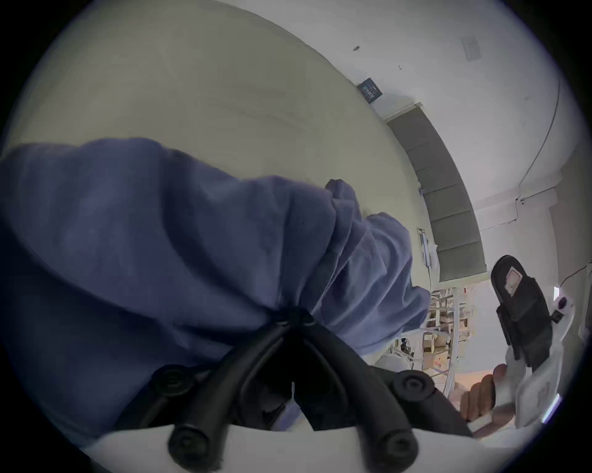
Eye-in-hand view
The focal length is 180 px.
What distance separates the surface at 381,121 from the camera? I need it in cm. -> The surface at 381,121 lies at roughly 79.5 cm from the camera.
Is the camera more than 70 cm away from the surface at 397,199? -> No
How far from the camera would you say the surface at 378,102 is? I need it in cm. -> Relative to the camera, the surface at 378,102 sits at a depth of 88.4 cm.
Camera-to-surface at 427,215 range? I need it in cm. -> The surface at 427,215 lies at roughly 74.3 cm from the camera.
